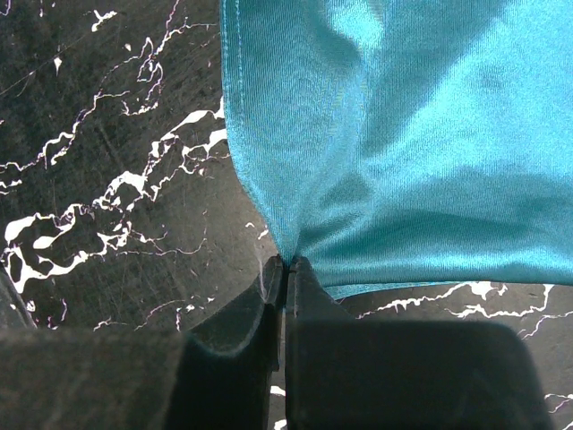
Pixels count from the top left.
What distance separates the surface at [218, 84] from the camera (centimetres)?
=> Roughly 18.7 centimetres
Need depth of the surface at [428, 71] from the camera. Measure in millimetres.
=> Roughly 159 millimetres
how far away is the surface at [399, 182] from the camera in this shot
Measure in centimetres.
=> Roughly 16.7 centimetres
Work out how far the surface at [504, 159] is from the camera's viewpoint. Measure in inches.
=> Roughly 6.1 inches
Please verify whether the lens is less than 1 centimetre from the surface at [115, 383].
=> No
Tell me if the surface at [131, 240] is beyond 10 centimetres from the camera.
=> Yes
